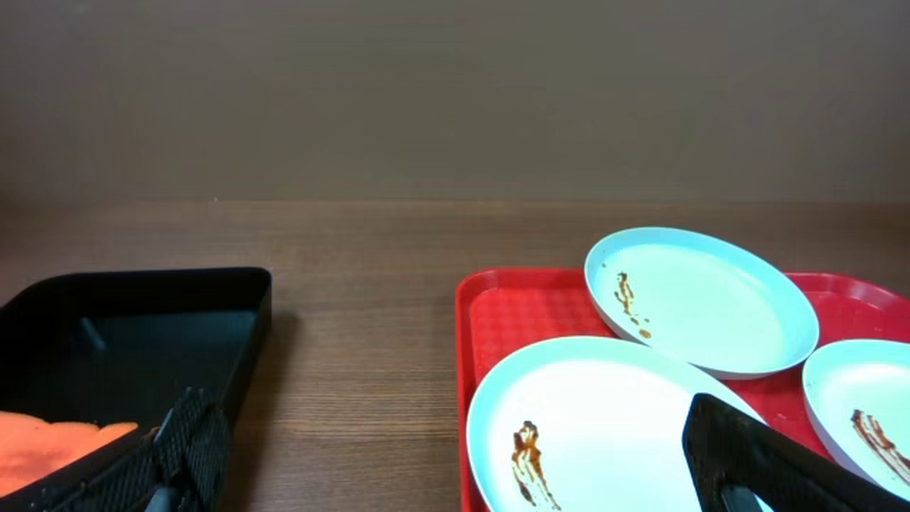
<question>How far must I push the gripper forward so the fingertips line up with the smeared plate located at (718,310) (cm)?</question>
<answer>The smeared plate located at (718,310): 27.1cm.</answer>
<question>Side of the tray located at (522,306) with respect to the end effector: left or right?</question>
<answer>Right.</answer>
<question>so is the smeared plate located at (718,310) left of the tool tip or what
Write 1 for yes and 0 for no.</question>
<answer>0</answer>
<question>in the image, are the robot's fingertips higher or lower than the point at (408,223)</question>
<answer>In the image, the robot's fingertips appear lower than the point at (408,223).</answer>
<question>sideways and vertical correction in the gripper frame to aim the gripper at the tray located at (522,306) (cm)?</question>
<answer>The sideways and vertical offset from the gripper's axis to the tray located at (522,306) is 5.9cm to the right and 14.8cm down.</answer>
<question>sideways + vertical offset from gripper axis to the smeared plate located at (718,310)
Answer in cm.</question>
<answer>Move the gripper 23.1cm to the right and 14.7cm down.</answer>
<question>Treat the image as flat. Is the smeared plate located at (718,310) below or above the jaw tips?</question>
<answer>The smeared plate located at (718,310) appears above the jaw tips in the image.</answer>
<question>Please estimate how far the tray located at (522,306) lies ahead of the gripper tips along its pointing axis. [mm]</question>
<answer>280mm more.</answer>
